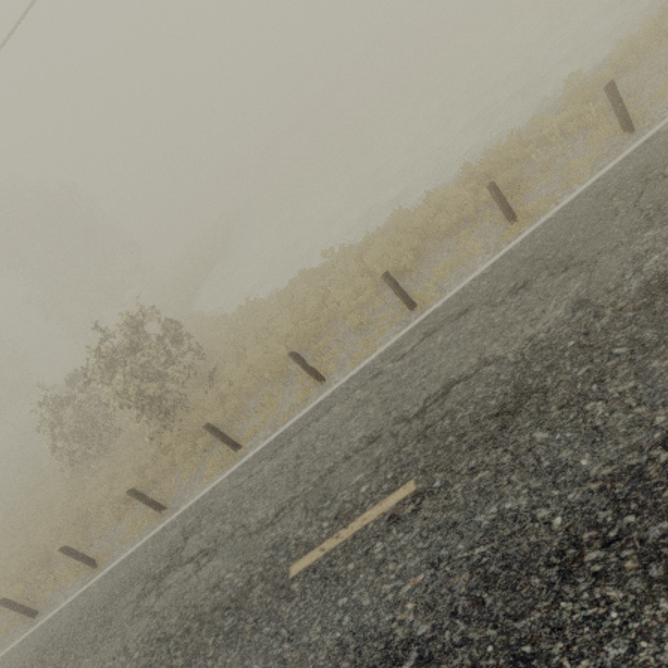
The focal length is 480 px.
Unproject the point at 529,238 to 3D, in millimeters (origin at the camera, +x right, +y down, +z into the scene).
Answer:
(3479, -1680, 8378)

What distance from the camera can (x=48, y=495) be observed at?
65.0 feet

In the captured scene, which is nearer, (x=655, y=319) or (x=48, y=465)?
(x=655, y=319)

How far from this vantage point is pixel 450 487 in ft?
18.6

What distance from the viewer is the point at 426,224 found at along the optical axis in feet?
38.4

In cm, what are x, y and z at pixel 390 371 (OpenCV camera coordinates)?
(103, 68, 849)

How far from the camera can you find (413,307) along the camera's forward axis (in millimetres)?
9817

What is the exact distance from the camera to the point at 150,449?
14.4 meters

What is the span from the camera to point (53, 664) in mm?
9678

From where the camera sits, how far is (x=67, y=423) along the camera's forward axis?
58.1ft

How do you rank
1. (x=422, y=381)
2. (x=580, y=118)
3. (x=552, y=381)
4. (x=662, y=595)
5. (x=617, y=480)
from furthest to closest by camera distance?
(x=580, y=118), (x=422, y=381), (x=552, y=381), (x=617, y=480), (x=662, y=595)

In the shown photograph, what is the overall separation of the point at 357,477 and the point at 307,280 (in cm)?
933

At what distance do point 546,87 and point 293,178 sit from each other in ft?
85.3

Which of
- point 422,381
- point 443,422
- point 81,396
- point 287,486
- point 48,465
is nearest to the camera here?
point 443,422

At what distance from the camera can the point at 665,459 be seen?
4.20 meters

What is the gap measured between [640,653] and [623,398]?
2.40m

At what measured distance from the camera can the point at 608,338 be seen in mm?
5544

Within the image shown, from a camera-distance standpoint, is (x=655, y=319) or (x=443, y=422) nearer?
(x=655, y=319)

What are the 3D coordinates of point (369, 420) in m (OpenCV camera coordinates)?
(0.61, 1.44, 7.83)

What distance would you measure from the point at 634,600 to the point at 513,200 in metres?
8.19

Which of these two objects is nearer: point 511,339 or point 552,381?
point 552,381
